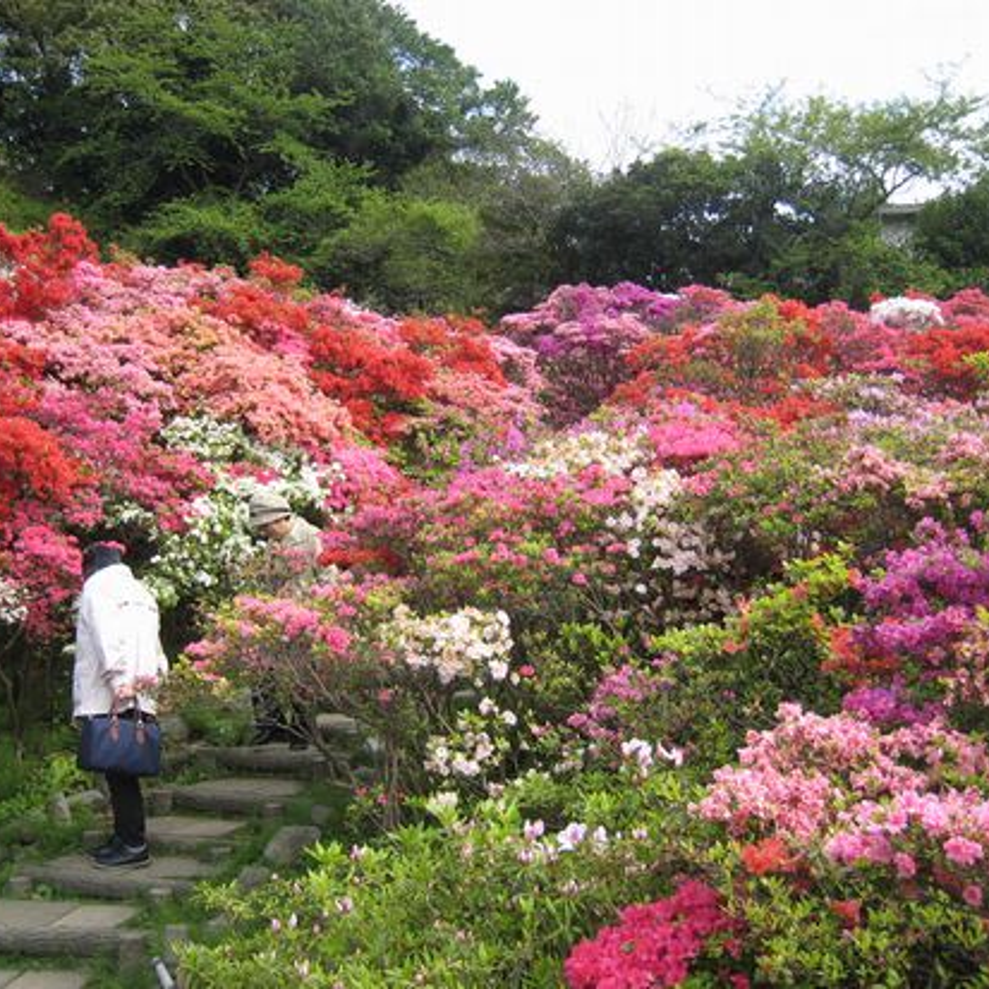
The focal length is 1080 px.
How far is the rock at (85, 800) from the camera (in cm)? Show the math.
Endpoints: (67, 799), (108, 799)
Actual size ≈ 22.7 cm
Apparent size = 108 − 67 = 41 px
Depth = focal length × actual size ÷ apparent size = 1080 × 22.7 ÷ 41 = 598.0 cm
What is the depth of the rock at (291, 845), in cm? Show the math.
Endpoints: (270, 865), (312, 825)
Actual size ≈ 27.2 cm
Apparent size = √((312 − 270)² + (865 − 825)²) = 58 px
Depth = focal length × actual size ÷ apparent size = 1080 × 27.2 ÷ 58 = 506.5 cm
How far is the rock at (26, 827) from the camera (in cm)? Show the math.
Endpoints: (2, 840), (46, 821)
Actual size ≈ 25.0 cm
Apparent size = √((46 − 2)² + (840 − 821)²) = 48 px
Depth = focal length × actual size ÷ apparent size = 1080 × 25.0 ÷ 48 = 562.5 cm
